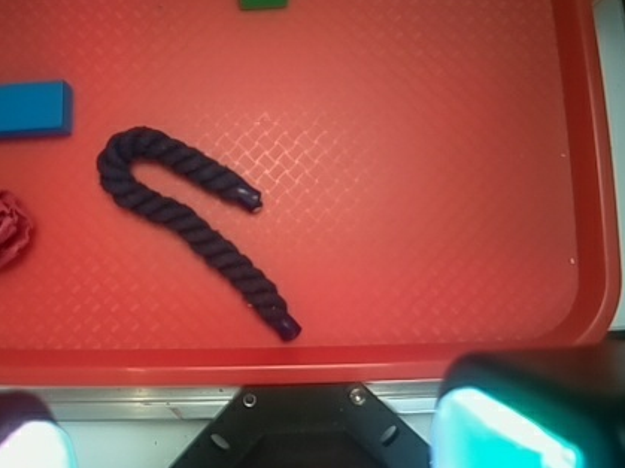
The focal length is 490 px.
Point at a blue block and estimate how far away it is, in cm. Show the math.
Location: (20, 109)
Edges: (18, 84), (20, 138)
Span in pixels = √((20 − 18)² + (138 − 84)²) = 54 px
Actual span ≈ 3.1 cm
Depth = focal length × actual span ÷ span in pixels = 490 × 3.1 ÷ 54 = 28.1 cm
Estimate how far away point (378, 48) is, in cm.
29.0
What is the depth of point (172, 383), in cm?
26.7
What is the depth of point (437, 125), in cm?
28.8
